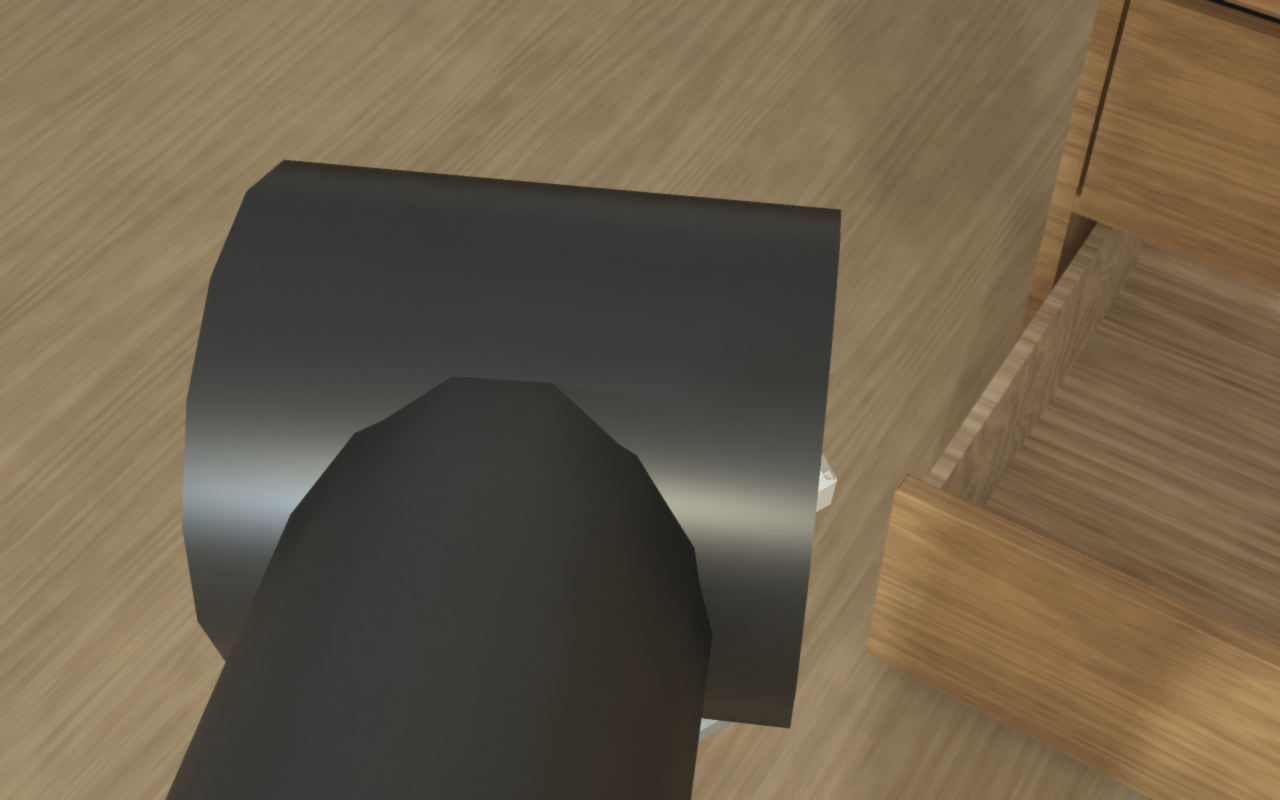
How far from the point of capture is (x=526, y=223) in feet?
0.953

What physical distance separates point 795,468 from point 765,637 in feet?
0.097

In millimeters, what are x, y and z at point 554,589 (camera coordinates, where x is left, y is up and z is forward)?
(12, -26, 241)

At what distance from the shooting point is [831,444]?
0.924 m

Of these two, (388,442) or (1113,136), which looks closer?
(388,442)

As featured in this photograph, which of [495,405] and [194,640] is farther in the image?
[194,640]

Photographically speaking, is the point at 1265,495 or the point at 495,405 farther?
the point at 1265,495

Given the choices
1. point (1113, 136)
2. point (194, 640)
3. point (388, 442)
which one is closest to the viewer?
point (388, 442)

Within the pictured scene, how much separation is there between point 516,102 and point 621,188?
0.108 m

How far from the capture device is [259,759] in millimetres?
217

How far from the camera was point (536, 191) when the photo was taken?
1.002 ft

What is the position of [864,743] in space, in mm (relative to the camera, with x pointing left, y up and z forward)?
(-104, -160, 802)

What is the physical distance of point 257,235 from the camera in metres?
0.288

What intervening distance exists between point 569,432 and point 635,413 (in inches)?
0.46

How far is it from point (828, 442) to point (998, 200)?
228 mm

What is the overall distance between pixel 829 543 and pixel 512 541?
0.648m

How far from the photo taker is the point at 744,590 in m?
0.273

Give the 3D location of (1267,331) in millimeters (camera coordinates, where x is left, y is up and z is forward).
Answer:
(-349, 38, 962)

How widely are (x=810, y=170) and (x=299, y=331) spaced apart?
32.34 inches

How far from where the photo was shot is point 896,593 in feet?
2.543

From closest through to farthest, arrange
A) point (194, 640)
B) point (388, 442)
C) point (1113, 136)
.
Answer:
point (388, 442), point (1113, 136), point (194, 640)

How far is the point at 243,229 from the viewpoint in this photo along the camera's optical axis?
28.9 centimetres

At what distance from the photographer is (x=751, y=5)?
1189mm
